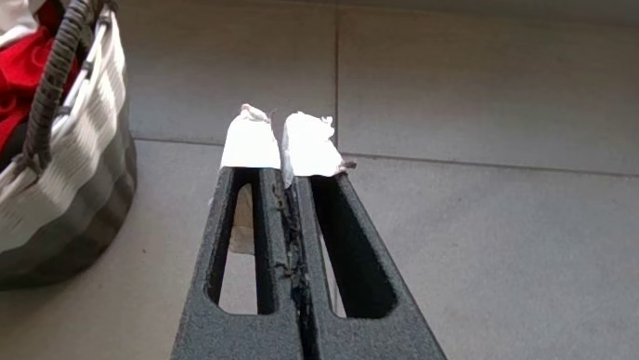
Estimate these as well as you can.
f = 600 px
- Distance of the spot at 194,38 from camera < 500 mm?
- no
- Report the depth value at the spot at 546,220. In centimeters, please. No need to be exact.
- Close to 80 cm.
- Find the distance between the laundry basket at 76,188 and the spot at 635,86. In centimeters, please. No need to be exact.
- 76 cm or so.
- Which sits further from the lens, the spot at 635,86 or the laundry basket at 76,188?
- The spot at 635,86 is the farther one.
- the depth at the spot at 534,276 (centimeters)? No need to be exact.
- It's about 77 cm away.
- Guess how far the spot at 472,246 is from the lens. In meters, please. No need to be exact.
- It's 0.77 m away.
